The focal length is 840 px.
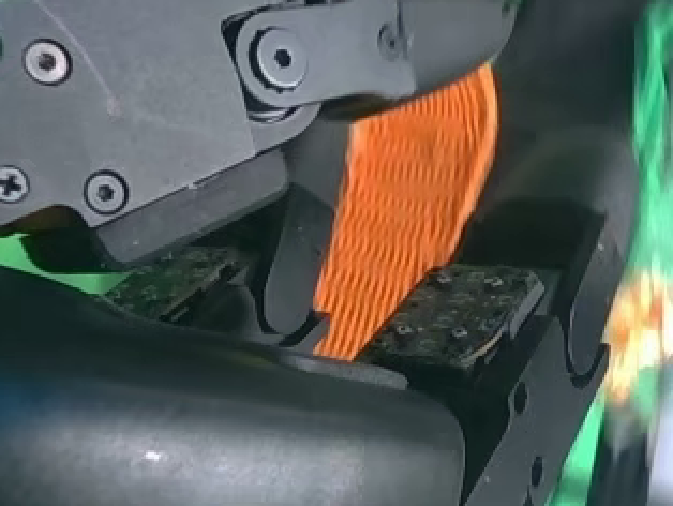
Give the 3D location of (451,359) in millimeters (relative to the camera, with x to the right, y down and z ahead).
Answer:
(17, 16, 124)

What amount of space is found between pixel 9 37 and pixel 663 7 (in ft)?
3.868

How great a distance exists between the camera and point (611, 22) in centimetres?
112.0

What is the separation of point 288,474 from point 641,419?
3.311 feet

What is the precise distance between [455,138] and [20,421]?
51.2 centimetres

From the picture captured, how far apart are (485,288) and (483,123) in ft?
1.453

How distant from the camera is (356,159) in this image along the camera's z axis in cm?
56.8

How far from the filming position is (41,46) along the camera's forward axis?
0.308ft

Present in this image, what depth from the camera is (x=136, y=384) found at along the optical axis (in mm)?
76

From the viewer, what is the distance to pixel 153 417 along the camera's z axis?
7.5cm

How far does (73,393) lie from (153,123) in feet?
0.130

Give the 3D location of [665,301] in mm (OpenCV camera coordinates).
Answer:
(395, 59, 955)

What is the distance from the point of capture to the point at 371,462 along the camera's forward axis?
0.089 m

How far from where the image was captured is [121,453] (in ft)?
0.238

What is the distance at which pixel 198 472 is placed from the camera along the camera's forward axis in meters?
0.076

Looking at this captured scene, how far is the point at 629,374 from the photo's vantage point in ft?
3.195

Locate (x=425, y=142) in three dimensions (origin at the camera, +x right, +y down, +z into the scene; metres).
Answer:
(0.061, -0.075, 0.566)
